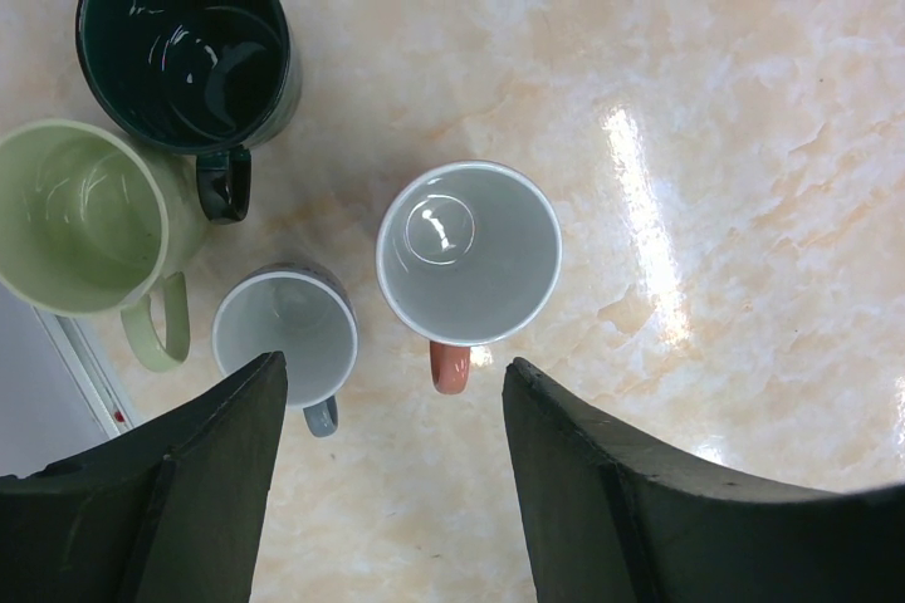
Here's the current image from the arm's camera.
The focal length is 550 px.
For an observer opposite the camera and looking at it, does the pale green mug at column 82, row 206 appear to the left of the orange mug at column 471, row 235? no
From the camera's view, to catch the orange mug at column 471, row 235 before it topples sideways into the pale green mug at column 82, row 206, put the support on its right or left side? left
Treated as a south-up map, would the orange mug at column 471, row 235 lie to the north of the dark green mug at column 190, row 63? yes
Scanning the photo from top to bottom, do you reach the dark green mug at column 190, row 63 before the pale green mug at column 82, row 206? yes
